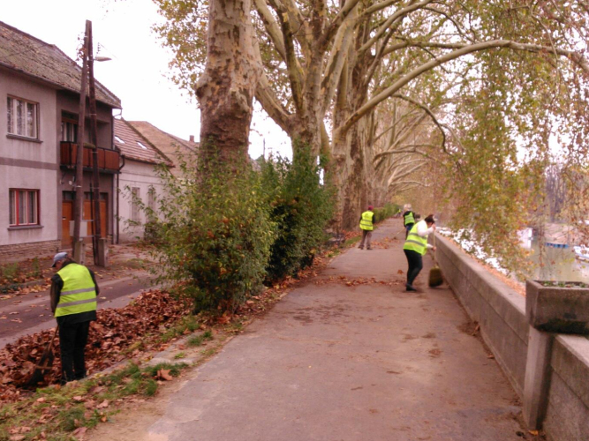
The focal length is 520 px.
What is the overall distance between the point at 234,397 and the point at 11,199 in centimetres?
1798

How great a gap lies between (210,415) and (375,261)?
13119 millimetres

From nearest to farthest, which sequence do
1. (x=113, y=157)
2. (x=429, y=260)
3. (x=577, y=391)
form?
1. (x=577, y=391)
2. (x=429, y=260)
3. (x=113, y=157)

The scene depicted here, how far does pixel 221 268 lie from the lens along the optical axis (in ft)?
23.9

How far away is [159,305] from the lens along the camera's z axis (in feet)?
35.0

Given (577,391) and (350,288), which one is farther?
(350,288)

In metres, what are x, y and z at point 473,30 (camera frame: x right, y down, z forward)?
(5.60, -5.95, 16.34)

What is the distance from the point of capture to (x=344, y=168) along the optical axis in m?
23.5

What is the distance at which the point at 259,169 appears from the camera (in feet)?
38.3

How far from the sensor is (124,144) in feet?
99.2

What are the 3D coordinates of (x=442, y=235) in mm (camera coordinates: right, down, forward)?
(5167, 538, 18205)

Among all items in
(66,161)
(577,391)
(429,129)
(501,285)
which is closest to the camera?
(577,391)

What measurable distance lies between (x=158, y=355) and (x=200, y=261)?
1.67 m

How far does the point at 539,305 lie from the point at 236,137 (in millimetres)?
6282

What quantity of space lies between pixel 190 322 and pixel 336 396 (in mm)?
3102

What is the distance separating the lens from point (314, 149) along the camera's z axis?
1706cm

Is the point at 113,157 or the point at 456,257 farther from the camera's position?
the point at 113,157

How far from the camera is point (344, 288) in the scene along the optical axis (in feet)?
37.4

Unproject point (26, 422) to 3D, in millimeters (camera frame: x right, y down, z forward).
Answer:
(-2248, 1690, 4312)

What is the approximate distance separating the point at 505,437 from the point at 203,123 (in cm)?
698

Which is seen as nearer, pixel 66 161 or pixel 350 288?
pixel 350 288

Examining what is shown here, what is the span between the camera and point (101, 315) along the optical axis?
33.3 feet

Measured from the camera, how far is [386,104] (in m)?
39.9
